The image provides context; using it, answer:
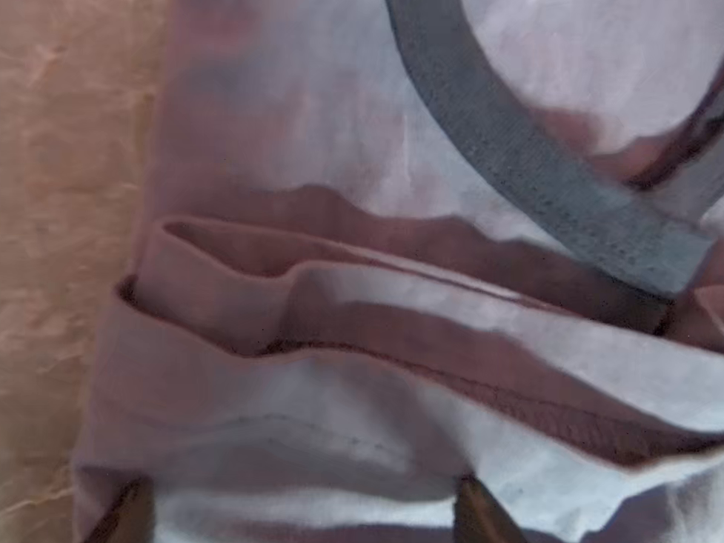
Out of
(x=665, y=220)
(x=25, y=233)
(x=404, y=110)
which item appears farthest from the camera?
(x=665, y=220)

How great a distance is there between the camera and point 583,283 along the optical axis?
130 mm

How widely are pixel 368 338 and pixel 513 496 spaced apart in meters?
0.050

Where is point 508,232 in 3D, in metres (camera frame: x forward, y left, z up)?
(0.119, -0.033, 0.009)

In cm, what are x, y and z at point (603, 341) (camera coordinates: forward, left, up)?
(12.0, -5.3, -1.4)

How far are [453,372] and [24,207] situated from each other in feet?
0.300

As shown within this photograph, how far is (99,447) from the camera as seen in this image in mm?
89

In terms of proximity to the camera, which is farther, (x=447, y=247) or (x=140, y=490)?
(x=447, y=247)

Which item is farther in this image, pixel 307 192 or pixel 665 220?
pixel 665 220

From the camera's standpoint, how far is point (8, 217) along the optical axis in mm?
81

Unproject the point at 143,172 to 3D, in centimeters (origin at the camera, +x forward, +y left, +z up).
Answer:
(9.0, 4.2, 1.8)

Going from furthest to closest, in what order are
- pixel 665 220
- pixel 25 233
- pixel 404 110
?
pixel 665 220, pixel 404 110, pixel 25 233

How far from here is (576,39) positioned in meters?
0.117

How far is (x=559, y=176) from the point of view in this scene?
0.381ft

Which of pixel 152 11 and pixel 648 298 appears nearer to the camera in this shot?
pixel 152 11

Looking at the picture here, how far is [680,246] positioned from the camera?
0.132 meters

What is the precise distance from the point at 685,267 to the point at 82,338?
0.141 metres

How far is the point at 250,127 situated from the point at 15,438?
7.0 cm

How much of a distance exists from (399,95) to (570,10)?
0.046 metres

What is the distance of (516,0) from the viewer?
0.354 ft

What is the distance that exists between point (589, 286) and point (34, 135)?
0.413 ft

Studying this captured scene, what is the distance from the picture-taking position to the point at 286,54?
0.094m

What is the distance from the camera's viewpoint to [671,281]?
0.135m
